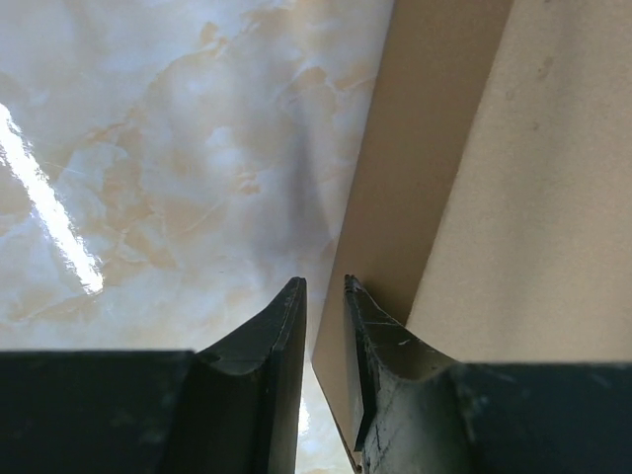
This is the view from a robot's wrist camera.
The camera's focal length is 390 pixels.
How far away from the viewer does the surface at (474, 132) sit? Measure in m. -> I'd say 0.102 m.
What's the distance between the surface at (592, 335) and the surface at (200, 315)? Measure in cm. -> 16.8 cm or so.
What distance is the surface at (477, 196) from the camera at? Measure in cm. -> It's roughly 11.1 cm from the lens.
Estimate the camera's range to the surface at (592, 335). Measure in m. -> That's 0.164 m.
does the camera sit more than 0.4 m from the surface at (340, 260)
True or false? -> False
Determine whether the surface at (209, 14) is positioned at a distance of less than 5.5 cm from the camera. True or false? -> False
